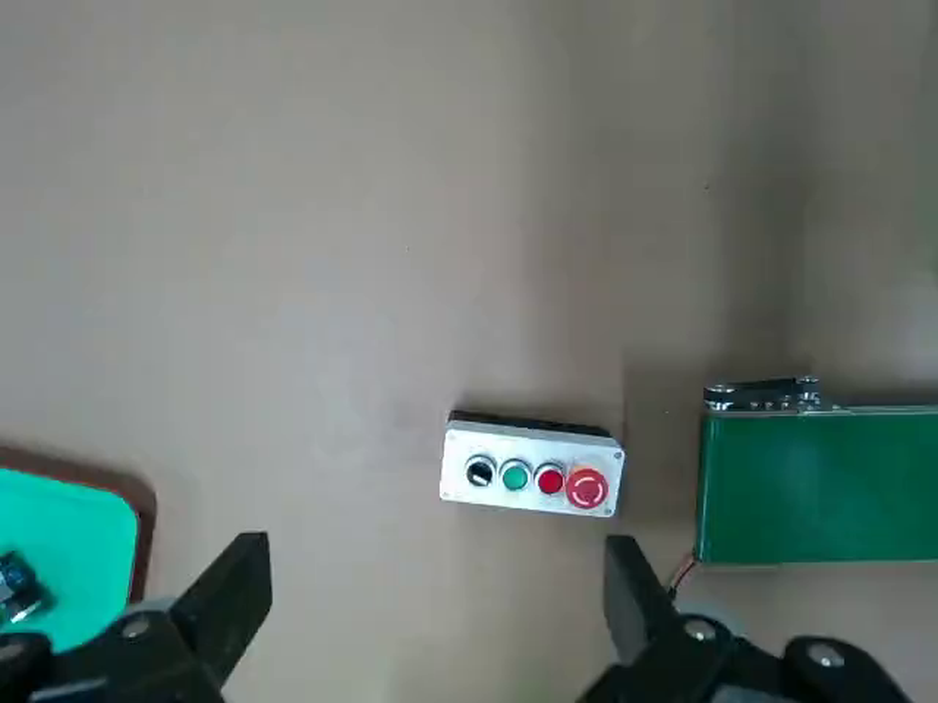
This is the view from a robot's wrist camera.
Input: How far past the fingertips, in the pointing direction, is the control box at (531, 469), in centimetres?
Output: 37 centimetres
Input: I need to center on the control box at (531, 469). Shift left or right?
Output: Right
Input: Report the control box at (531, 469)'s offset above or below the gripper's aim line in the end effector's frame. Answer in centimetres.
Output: Down by 10 centimetres
